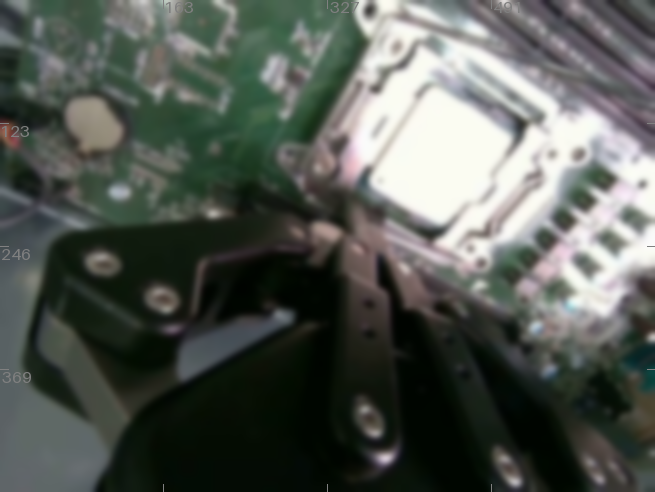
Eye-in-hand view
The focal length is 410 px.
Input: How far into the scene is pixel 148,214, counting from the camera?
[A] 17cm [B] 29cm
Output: A
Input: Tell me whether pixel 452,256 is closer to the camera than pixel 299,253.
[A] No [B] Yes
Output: A
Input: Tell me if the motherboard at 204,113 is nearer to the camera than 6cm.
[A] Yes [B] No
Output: B
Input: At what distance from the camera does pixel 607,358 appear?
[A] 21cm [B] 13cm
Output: A
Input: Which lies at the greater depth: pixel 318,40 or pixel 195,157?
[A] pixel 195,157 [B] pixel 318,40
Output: A
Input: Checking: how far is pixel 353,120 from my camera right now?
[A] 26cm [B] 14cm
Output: B
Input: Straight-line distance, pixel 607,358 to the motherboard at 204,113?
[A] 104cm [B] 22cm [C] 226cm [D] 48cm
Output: B
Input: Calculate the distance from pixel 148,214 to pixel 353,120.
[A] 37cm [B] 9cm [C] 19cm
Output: B
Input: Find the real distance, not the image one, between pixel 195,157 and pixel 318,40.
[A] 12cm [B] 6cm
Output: B
